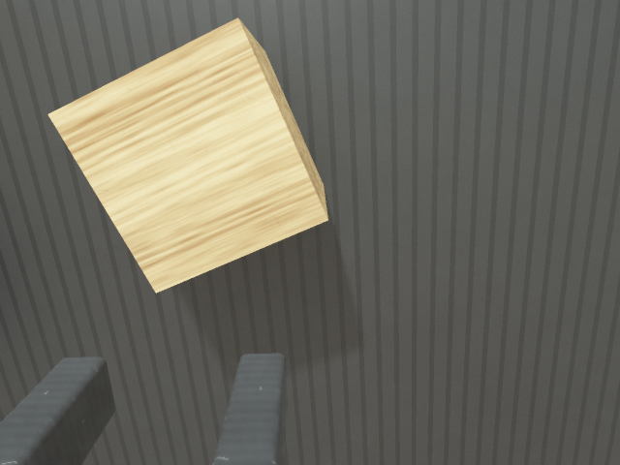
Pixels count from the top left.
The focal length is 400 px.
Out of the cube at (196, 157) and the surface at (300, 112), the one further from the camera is the surface at (300, 112).
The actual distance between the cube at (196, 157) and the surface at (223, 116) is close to 0.015 meters.
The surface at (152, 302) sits 0.201 meters from the camera.
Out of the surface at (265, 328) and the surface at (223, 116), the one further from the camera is the surface at (265, 328).
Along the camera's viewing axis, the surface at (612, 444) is 0.223 meters out.
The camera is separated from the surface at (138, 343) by 0.207 meters.
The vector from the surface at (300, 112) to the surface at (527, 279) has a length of 0.136 meters.
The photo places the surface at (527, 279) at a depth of 0.195 meters.
